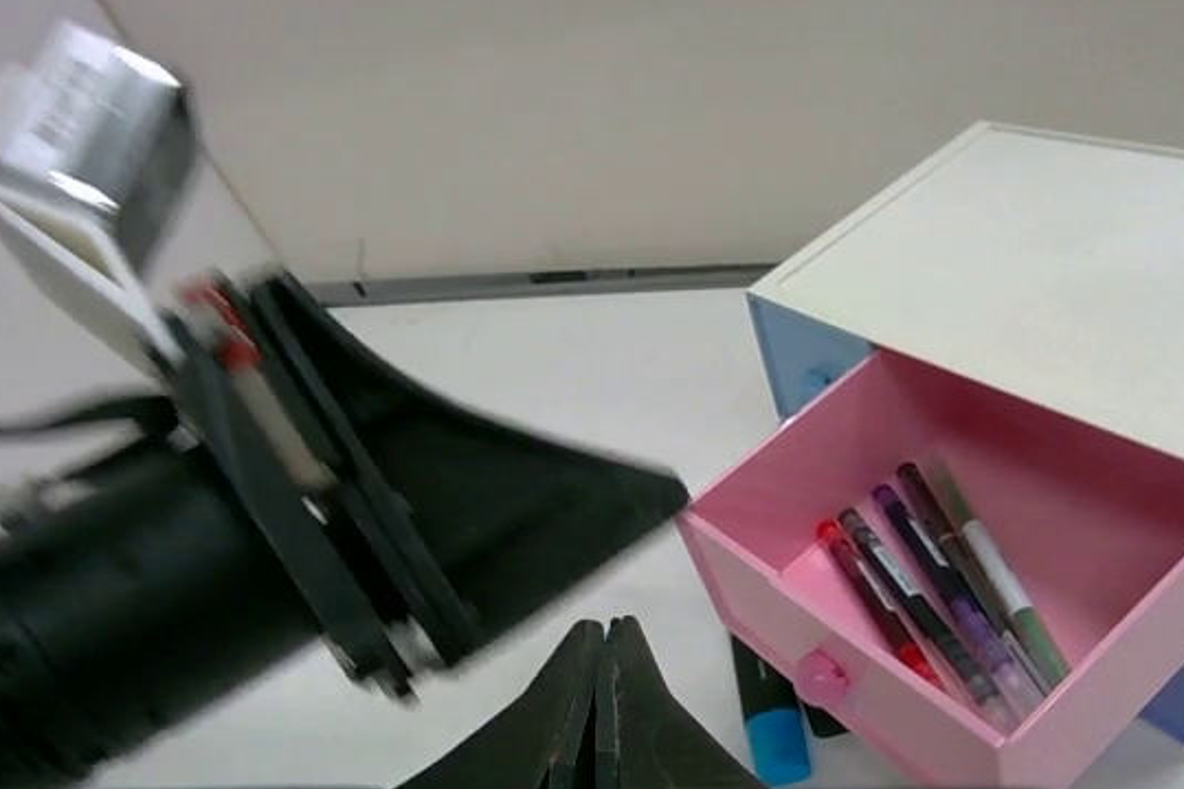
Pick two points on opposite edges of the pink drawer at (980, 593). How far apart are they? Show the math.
Actual size ~ 17.1 cm
Opposite edges: (709, 491), (1177, 668)
Size in pixels = sqrt((1177 - 709)**2 + (668 - 491)**2) = 500 px
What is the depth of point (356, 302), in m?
0.93
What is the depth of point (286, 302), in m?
0.19
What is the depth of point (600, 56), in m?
0.65
